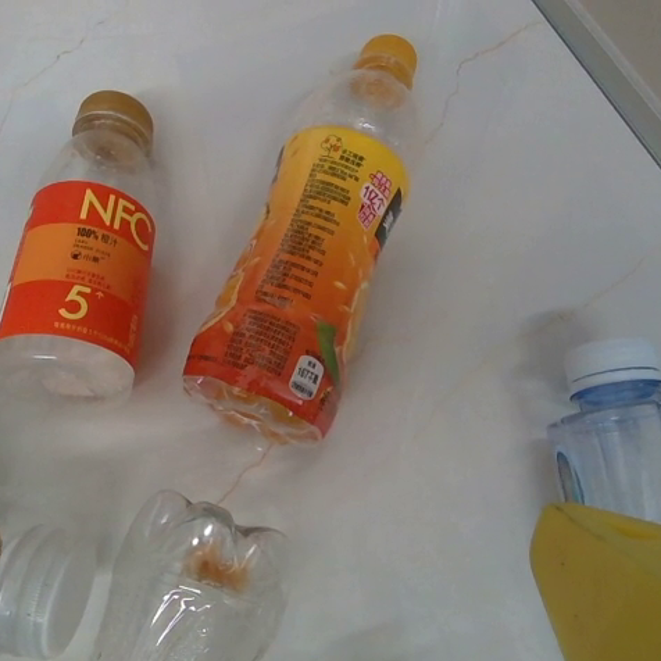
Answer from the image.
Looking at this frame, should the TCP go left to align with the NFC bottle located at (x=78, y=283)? Yes
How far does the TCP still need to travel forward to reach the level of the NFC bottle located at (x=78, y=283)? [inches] 5.1
